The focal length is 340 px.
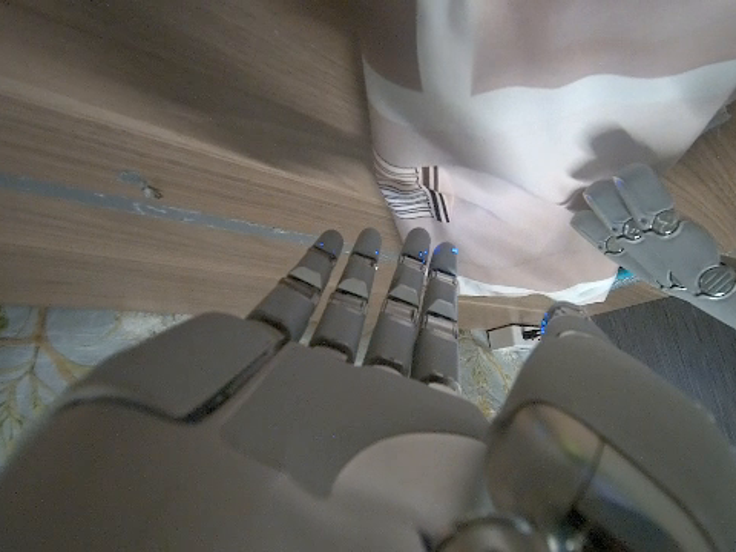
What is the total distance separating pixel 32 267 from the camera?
32.5 centimetres

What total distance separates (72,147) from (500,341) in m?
0.763

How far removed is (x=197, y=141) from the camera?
0.193m

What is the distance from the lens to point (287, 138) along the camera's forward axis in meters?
0.191

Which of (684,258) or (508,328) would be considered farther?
(508,328)

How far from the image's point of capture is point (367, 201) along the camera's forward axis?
24.9cm

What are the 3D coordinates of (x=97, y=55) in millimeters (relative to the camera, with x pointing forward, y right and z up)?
(151, -102, 78)

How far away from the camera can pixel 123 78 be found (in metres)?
0.160

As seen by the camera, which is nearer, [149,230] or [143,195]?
[143,195]

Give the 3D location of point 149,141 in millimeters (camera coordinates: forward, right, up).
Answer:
(193, -108, 62)

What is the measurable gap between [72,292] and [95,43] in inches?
12.48

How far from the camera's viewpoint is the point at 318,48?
146mm

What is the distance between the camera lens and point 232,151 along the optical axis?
20.0cm

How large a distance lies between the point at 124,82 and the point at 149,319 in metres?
0.370

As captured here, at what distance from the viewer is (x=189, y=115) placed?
178 millimetres

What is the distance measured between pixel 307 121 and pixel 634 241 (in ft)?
0.552

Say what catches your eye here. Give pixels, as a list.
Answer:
- cloth (563, 106)

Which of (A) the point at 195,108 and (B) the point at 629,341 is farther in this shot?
(B) the point at 629,341
